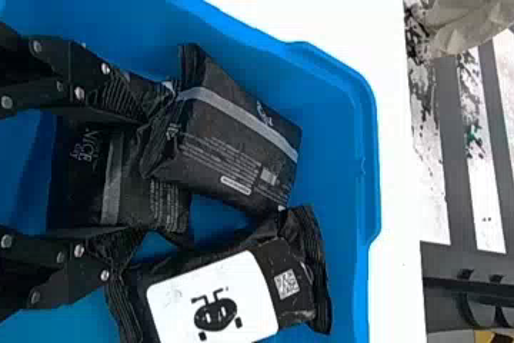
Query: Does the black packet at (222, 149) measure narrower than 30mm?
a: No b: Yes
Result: a
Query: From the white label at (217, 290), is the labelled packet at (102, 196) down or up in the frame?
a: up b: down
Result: a
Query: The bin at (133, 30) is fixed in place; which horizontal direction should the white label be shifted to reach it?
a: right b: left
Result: b
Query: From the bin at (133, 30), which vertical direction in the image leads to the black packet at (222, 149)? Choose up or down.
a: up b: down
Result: b
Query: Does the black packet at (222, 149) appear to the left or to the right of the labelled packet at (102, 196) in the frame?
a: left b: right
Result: b
